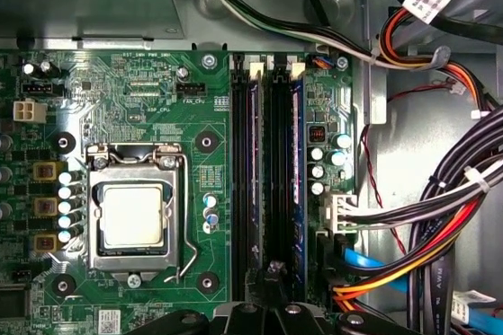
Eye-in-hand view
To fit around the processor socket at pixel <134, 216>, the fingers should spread 3.1 centimeters.
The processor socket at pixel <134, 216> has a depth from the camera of 18.2 centimeters.
